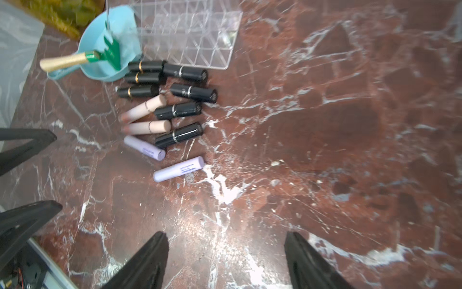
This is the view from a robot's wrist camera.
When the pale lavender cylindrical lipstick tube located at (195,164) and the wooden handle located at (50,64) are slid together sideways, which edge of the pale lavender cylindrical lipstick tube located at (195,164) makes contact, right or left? left
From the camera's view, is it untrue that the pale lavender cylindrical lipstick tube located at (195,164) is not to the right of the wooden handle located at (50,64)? yes
